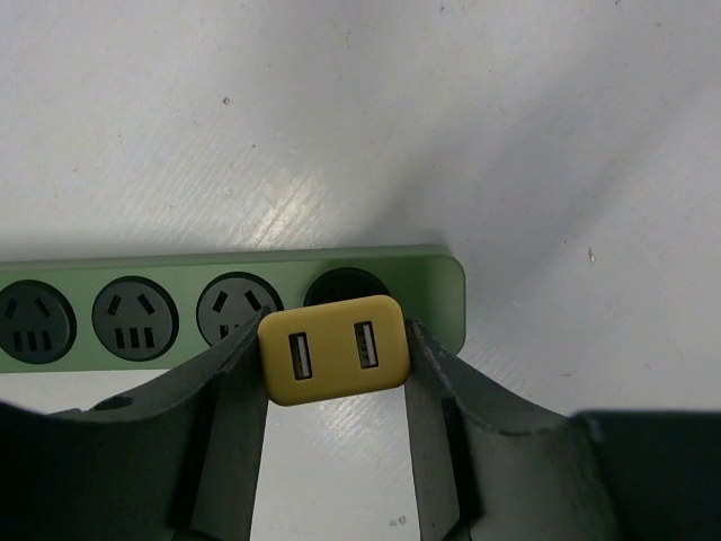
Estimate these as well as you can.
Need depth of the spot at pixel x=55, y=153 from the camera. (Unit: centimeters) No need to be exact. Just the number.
20
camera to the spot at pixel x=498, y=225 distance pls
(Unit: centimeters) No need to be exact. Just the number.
20
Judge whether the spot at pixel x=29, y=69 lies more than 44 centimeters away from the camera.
no
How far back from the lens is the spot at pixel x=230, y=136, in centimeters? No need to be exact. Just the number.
20
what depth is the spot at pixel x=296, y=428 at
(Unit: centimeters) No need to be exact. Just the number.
22
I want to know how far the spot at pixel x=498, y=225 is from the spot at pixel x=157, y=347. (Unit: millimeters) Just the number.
157
